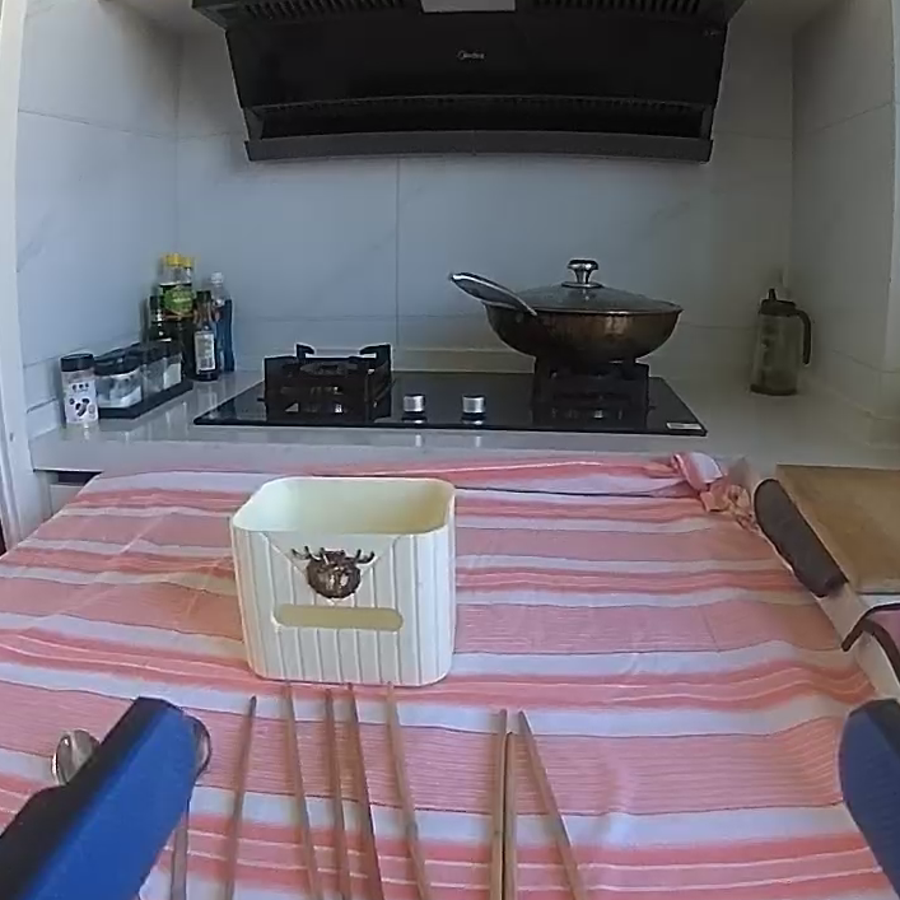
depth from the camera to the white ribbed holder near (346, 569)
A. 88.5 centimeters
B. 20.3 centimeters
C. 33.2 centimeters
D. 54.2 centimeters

D

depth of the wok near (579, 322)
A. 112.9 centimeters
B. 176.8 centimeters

A

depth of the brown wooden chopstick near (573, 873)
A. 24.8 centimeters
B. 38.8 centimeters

B

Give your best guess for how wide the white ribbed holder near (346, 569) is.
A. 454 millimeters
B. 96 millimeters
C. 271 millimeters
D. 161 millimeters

D

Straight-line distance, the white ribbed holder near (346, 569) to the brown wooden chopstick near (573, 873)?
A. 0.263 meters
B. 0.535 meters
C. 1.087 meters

A

